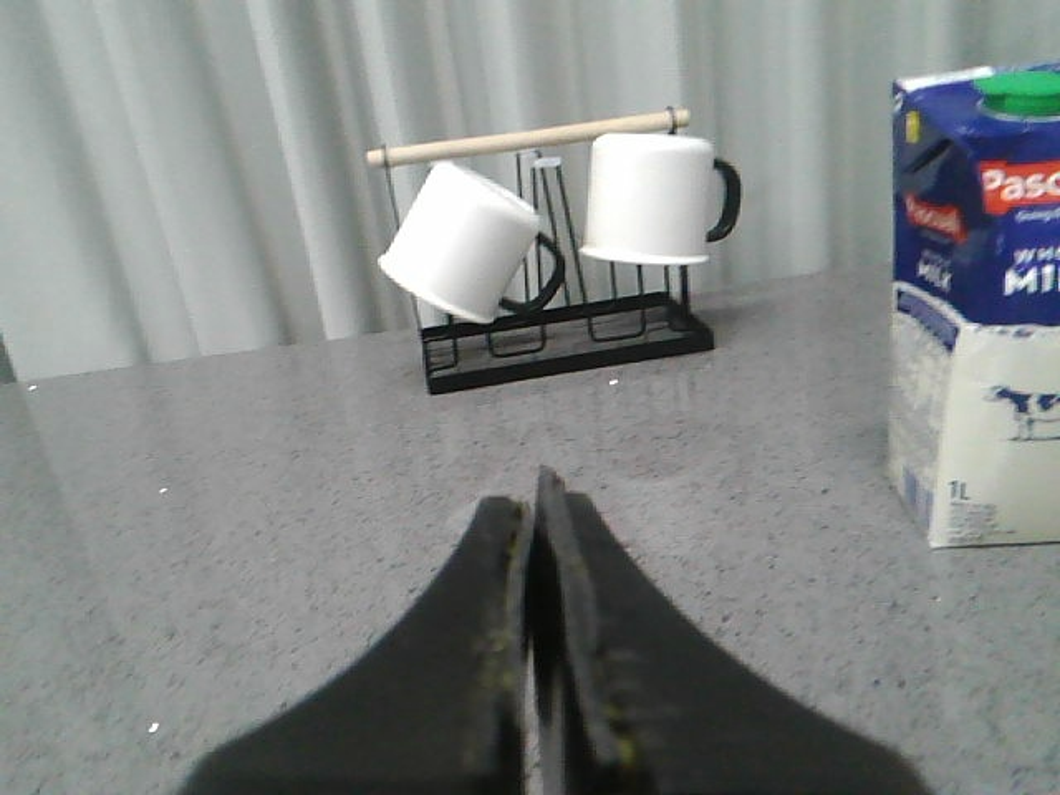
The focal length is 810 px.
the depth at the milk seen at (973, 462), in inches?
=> It's 13.8 in away.
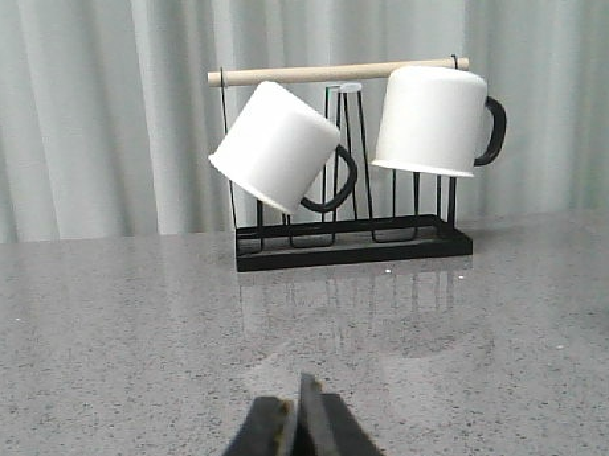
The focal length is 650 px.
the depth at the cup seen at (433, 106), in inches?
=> It's 21.5 in away.
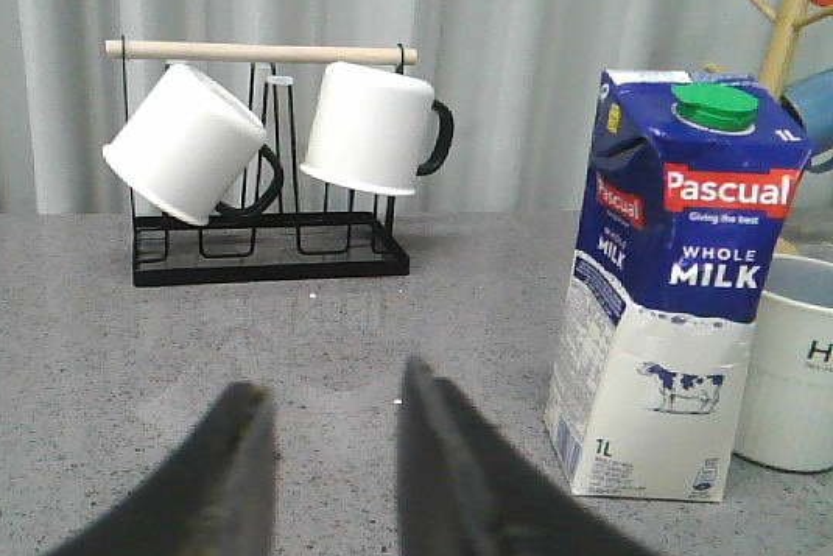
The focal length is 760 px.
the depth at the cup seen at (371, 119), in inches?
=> It's 22.0 in away.
